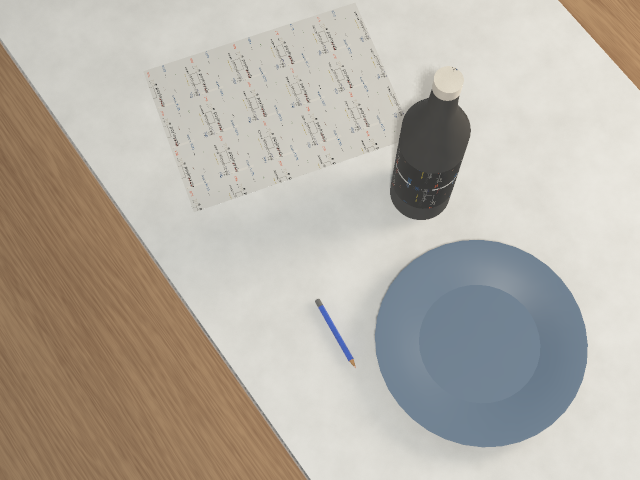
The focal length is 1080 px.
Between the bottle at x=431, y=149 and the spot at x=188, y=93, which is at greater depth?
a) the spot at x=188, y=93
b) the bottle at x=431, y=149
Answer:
a) the spot at x=188, y=93
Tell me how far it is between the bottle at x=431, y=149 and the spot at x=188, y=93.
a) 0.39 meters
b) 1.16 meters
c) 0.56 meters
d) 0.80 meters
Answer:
a) 0.39 meters
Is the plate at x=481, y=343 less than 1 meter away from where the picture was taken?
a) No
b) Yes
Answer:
a) No
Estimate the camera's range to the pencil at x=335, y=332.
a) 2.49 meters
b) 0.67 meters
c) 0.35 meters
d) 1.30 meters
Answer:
d) 1.30 meters
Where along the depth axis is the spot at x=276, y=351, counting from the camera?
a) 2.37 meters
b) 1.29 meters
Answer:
b) 1.29 meters
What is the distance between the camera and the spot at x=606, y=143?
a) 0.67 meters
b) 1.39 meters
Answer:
b) 1.39 meters
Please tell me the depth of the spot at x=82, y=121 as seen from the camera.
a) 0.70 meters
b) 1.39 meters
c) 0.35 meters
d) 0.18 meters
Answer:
b) 1.39 meters
